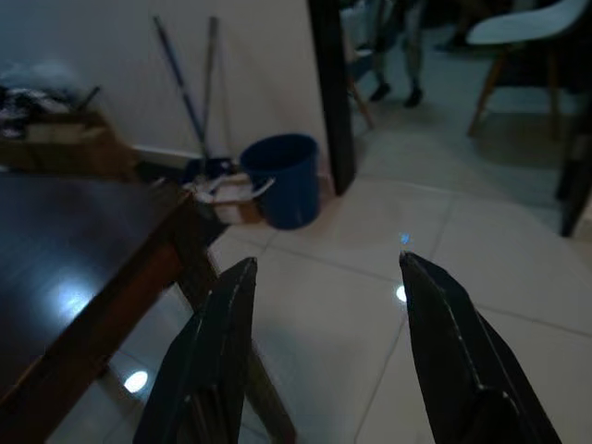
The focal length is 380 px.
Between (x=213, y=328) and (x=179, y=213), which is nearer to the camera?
(x=213, y=328)

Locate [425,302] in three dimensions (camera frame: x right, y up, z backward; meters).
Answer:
(0.030, -0.019, -0.091)

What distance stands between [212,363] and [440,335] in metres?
0.048

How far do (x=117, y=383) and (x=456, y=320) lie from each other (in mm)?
1098

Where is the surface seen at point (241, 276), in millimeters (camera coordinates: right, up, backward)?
(-14, -13, -93)

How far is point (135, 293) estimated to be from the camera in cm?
36.1

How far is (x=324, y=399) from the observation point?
34.01 inches

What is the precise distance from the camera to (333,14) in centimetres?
114.6

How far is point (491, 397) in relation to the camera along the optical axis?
66 millimetres

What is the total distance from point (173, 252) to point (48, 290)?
114 millimetres

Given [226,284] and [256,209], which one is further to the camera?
[256,209]

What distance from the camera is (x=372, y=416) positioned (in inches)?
32.32

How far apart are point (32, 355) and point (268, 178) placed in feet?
3.003

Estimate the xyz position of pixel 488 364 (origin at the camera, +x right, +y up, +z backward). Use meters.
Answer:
(0.035, -0.026, -0.070)

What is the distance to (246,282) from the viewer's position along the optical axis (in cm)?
9.5

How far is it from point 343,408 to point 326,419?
4.4 cm

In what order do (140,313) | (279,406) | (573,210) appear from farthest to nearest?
(573,210), (279,406), (140,313)

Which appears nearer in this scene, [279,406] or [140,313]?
[140,313]

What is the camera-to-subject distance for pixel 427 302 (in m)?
0.090

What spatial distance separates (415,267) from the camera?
101 millimetres

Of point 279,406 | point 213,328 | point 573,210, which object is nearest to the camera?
point 213,328

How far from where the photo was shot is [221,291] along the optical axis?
0.289 feet

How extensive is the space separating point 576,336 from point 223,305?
3.399 feet
